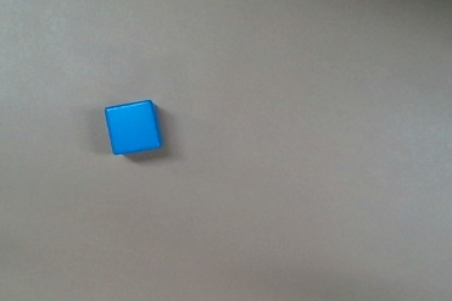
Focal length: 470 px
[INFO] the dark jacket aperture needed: Not in frame
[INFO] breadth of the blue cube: 5.6 cm
